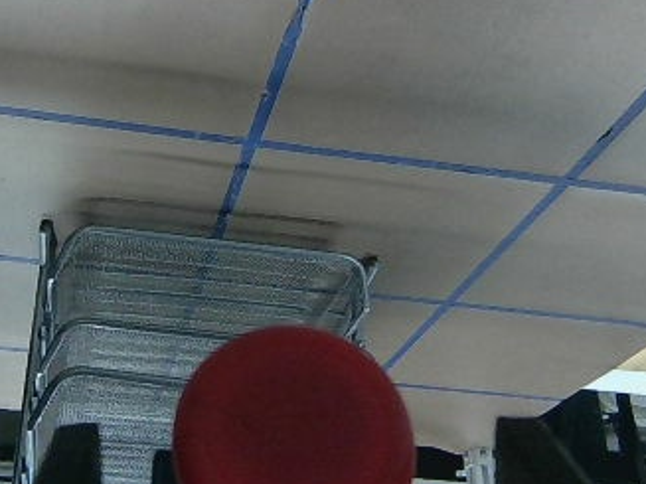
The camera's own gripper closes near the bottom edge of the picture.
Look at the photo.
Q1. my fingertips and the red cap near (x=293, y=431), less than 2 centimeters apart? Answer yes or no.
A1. no

